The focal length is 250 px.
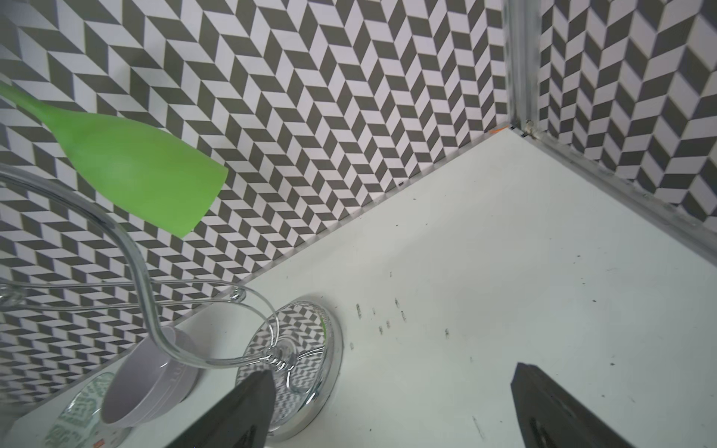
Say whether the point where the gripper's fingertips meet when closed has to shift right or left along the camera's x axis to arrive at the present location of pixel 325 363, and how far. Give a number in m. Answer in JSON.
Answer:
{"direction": "left", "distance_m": 0.062}

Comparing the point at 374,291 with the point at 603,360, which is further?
the point at 374,291

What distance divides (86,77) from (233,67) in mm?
154

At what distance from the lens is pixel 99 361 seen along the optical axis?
535mm

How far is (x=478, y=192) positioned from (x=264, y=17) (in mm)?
332

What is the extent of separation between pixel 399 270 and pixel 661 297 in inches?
9.44

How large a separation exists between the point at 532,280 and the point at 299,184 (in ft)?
1.16

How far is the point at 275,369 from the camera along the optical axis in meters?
0.29

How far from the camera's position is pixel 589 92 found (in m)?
0.32

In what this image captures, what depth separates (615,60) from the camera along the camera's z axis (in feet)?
0.91

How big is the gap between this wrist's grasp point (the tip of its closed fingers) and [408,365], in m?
0.18

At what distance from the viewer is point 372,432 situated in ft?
0.77

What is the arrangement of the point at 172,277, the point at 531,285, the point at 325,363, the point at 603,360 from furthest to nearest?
the point at 172,277 > the point at 325,363 > the point at 531,285 > the point at 603,360

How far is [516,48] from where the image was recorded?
365 mm

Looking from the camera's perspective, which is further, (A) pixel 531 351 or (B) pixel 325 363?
(B) pixel 325 363

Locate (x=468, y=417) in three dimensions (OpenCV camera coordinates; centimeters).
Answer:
(7.8, 14.6, 21.2)

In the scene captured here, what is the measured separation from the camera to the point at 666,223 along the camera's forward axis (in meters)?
0.24

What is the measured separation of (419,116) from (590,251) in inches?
11.10

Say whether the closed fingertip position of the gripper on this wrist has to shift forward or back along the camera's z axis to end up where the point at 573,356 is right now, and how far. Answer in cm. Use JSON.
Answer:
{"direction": "forward", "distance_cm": 11.3}

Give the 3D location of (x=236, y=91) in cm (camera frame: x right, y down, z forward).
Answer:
(-18.1, -17.3, 32.3)

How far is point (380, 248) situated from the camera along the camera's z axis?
1.209 ft

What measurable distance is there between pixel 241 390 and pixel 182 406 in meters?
0.39

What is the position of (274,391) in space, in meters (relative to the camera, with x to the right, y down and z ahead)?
(-0.038, 0.055, 0.094)

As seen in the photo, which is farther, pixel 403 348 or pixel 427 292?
pixel 427 292

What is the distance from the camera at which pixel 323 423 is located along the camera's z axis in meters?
0.26

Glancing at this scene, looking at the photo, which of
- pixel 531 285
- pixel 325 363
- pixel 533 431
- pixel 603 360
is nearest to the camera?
pixel 533 431

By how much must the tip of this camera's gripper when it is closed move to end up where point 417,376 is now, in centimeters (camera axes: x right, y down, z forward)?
(3.5, 8.0, 15.2)
